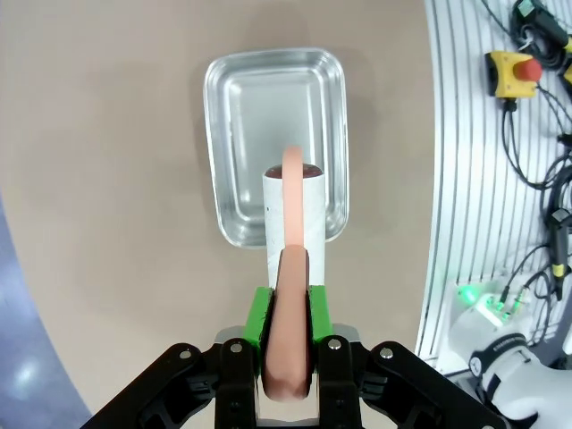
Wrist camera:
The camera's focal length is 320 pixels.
How far is the surface at (498, 48) from where the picture was taken?
a) 17.3 inches
b) 24.6 inches
a
Estimate the distance from the camera to the surface at (30, 127).
a) 7.8 inches
b) 12.7 inches
c) 20.8 inches
b
How far does the camera sit from the surface at (405, 243)?
a) 8.4 inches
b) 15.2 inches
b
Does the camera see the surface at (462, 96) at a greater distance than the surface at (96, 23)?
a) No
b) Yes
b
how far away is the surface at (181, 114) from the surface at (96, 23)
a) 3.5 inches
b) 6.6 inches
b
I'd like the distance from the camera to the surface at (181, 114).
a) 13.0 inches
b) 104.8 inches
c) 26.1 inches
d) 52.3 inches
a
What is the Euclidean distance between the surface at (405, 243) and the surface at (478, 407)?
a) 7.1 inches
b) 13.0 inches
c) 23.6 inches
b
